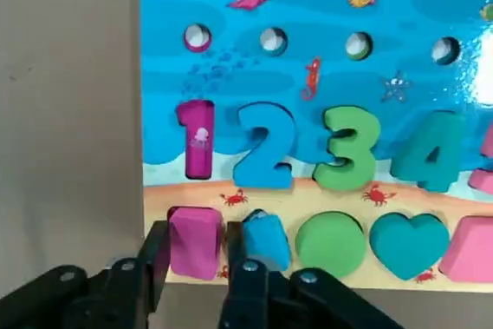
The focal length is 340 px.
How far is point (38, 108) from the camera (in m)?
0.160
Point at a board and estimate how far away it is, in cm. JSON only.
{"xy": [316, 59], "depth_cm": 14.9}
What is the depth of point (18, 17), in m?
0.150
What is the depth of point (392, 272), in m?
0.177
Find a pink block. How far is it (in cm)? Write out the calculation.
Location: (195, 235)
Edge pixels: (191, 276), (197, 207)
Size in the image = √((197 - 191)² + (276 - 207)²) = 69 px
Physical size ≈ 3.4 cm
Depth = focal length · physical size / size in the image = 340 · 3.4 / 69 = 16.8 cm
